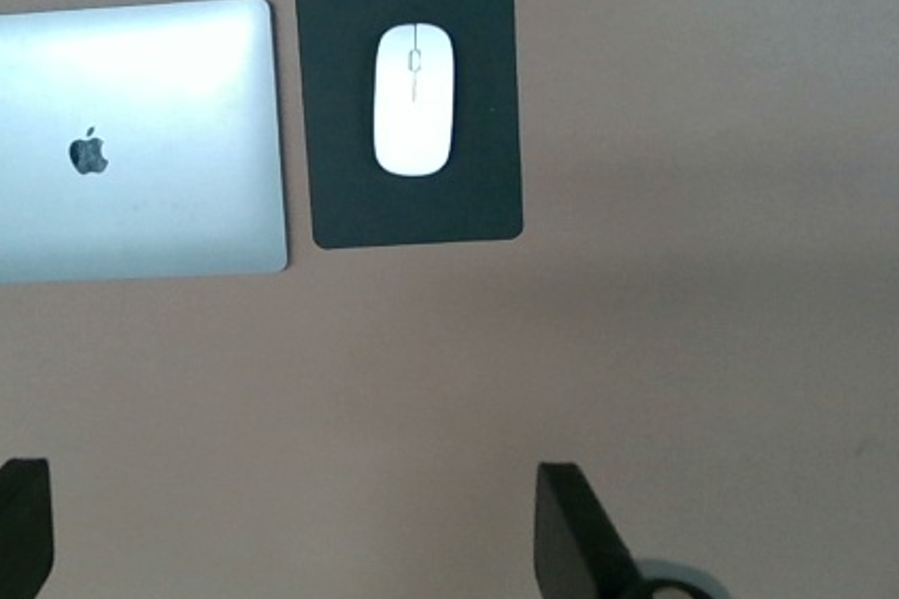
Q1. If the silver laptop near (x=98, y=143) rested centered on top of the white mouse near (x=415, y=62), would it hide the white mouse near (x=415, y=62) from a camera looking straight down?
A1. yes

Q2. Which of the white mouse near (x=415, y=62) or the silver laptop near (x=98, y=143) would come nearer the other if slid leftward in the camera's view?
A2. the white mouse

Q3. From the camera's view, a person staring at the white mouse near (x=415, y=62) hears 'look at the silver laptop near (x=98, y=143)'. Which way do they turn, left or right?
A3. left

